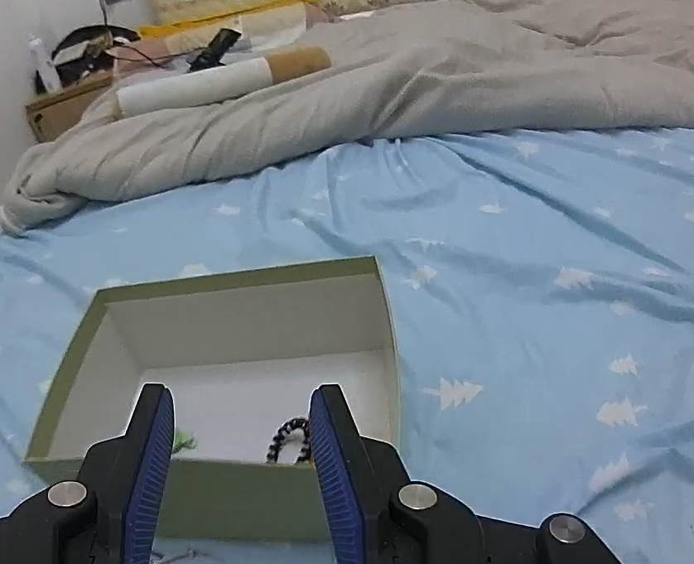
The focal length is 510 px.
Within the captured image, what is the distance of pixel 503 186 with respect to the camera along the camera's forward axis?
2.020ft

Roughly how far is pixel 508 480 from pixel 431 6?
1194mm

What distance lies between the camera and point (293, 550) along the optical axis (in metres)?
0.318

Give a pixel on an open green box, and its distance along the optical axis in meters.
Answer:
(231, 503), 0.286 meters

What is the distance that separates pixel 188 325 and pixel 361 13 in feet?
4.649

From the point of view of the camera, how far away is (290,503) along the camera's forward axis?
0.931 feet

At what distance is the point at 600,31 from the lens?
2.829ft

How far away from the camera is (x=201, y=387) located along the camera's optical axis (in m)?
0.439

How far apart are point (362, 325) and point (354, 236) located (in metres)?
0.164

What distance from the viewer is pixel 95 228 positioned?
2.268 ft

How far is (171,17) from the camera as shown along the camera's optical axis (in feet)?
5.036

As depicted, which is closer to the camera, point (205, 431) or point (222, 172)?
point (205, 431)

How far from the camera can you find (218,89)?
0.878 metres

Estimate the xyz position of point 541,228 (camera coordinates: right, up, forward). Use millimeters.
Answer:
(221, 58, 544)

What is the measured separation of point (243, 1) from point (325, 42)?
66.2 cm

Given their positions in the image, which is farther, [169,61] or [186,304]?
[169,61]

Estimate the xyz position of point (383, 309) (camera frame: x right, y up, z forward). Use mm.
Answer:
(28, -20, 386)

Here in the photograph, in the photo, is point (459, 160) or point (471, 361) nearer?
point (471, 361)
